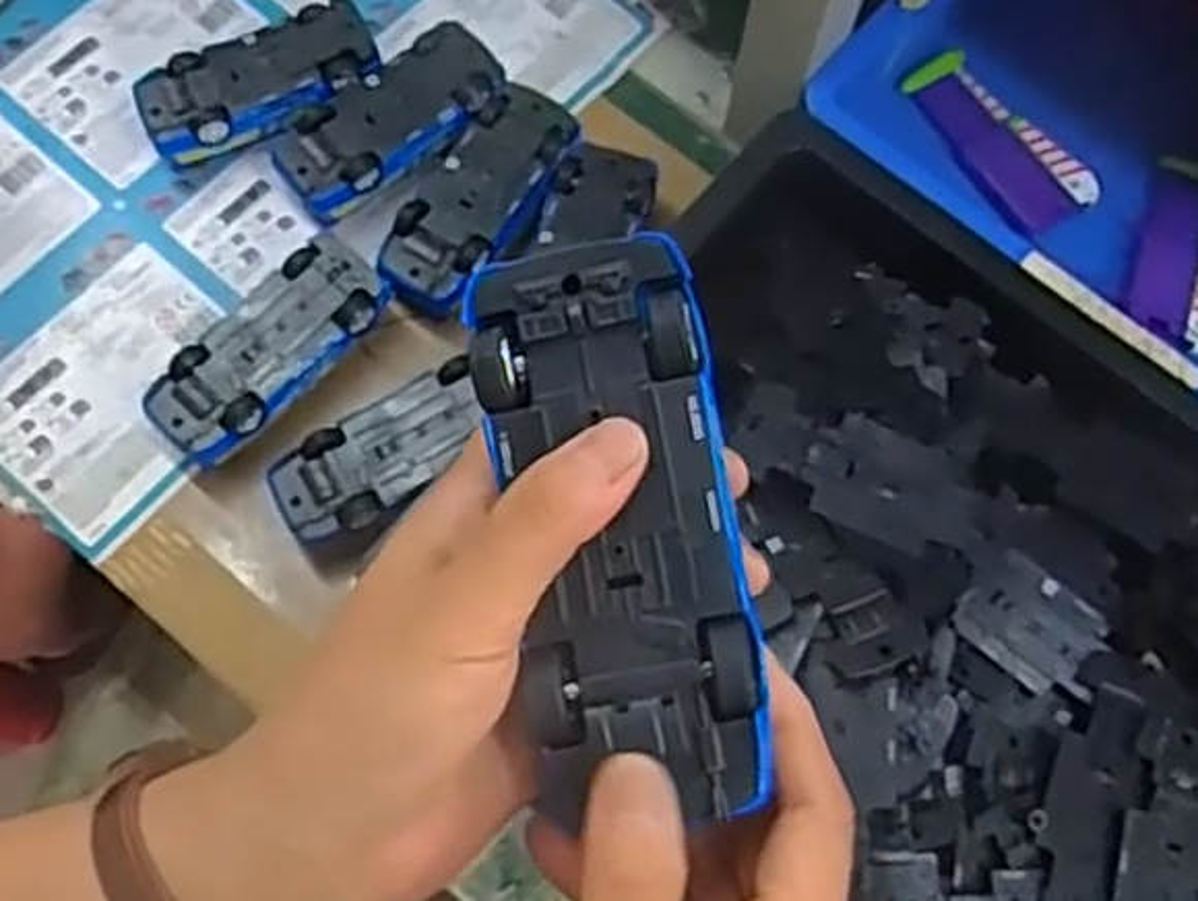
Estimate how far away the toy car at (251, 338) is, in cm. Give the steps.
Endpoints: (166, 437), (368, 264)
Actual size ≈ 13.6 cm
Size in the image = sqrt((368 - 166)^2 + (437 - 264)^2) = 266 px
Focal length ≈ 1270 px
Distance = focal length * actual size / size in the image = 1270 * 13.6 / 266 = 64.9 cm
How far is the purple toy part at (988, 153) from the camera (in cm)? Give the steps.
Endpoints: (919, 64), (1071, 216)
Actual size ≈ 12.4 cm
Size in the image = sqrt((1071 - 919)^2 + (216 - 64)^2) = 215 px
Distance = focal length * actual size / size in the image = 1270 * 12.4 / 215 = 73.2 cm
